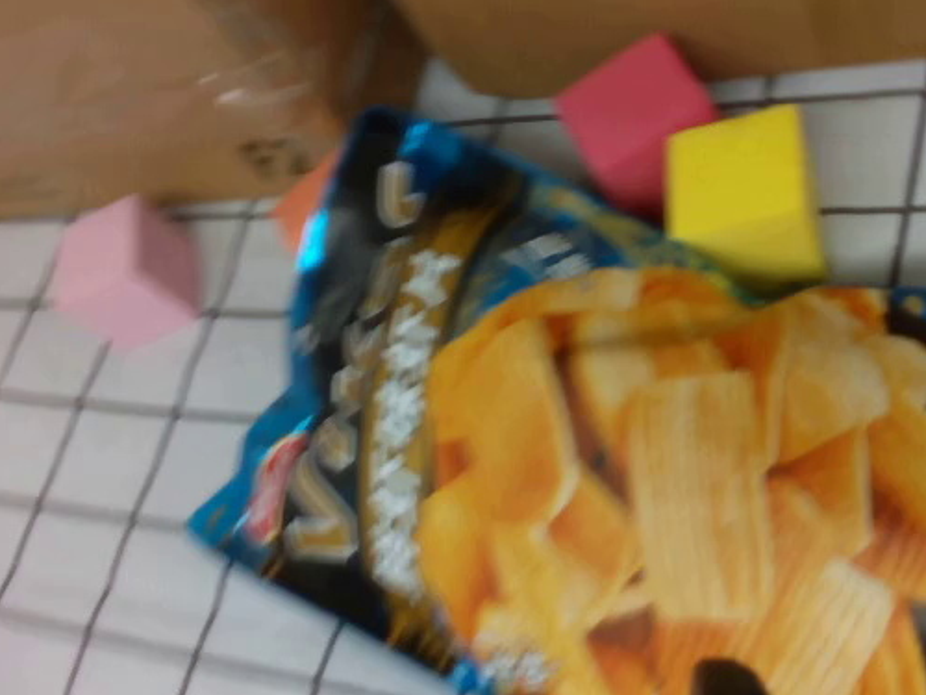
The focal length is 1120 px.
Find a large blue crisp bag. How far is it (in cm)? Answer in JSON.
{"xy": [573, 469], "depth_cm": 26.0}
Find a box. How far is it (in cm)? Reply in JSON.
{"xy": [169, 86], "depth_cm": 34.1}
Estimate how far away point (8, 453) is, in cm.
41.8
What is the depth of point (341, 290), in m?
0.331
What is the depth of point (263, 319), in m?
0.391
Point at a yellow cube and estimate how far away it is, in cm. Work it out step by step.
Location: (741, 206)
Endpoints: (727, 119), (751, 280)
Apparent size = sqrt((751 - 727)^2 + (280 - 119)^2) = 163 px
Actual size: about 4.3 cm
Depth = focal length * actual size / apparent size = 1120 * 4.3 / 163 = 29.5 cm
